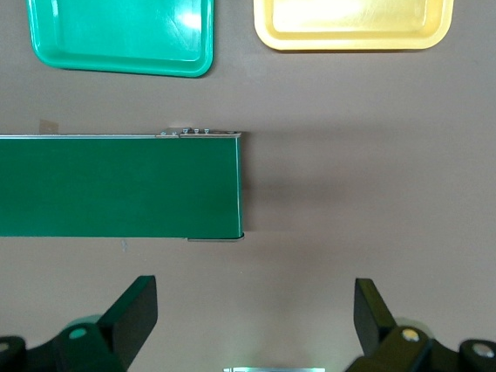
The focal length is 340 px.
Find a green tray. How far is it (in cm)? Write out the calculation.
Position in the image: (122, 10)
Opposite edges: (28, 15), (213, 15)
Span in pixels = 213 − 28 = 185 px
Real span ≈ 25.3 cm
Distance from the camera = focal length × real span / span in pixels = 340 × 25.3 / 185 = 46.5 cm
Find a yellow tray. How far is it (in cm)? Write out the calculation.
Position in the image: (356, 2)
Opposite edges: (254, 2), (452, 2)
Span in pixels = 452 − 254 = 198 px
Real span ≈ 26.5 cm
Distance from the camera = focal length × real span / span in pixels = 340 × 26.5 / 198 = 45.5 cm
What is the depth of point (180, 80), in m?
0.502
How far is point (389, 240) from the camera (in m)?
0.569
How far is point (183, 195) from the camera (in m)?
0.478
